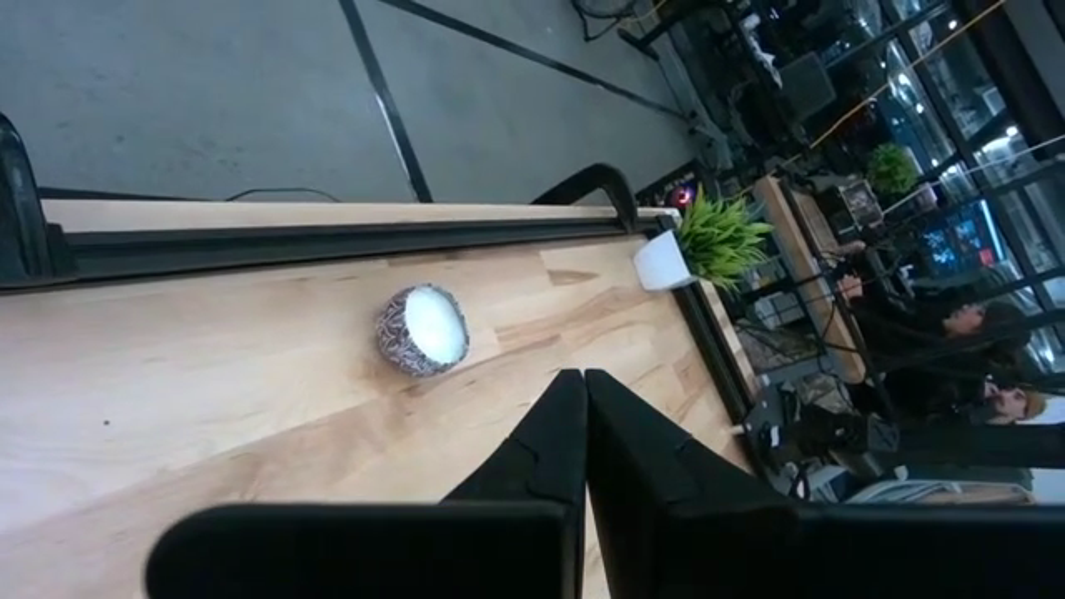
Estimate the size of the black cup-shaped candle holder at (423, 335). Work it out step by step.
Real size ~ 6.5 cm
Opposite edges: (381, 351), (462, 311)
Size in the image = sqrt((462 - 381)**2 + (351 - 311)**2) = 90 px
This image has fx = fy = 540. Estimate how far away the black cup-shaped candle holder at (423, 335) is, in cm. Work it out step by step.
Distance = focal length * real size / size in the image = 540 * 6.5 / 90 = 39.0 cm
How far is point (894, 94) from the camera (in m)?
3.423
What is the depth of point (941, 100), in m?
3.249
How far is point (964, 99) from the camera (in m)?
3.196
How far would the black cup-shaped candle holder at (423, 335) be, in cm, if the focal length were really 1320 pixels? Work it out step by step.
Distance = focal length * real size / size in the image = 1320 * 6.5 / 90 = 95.3 cm
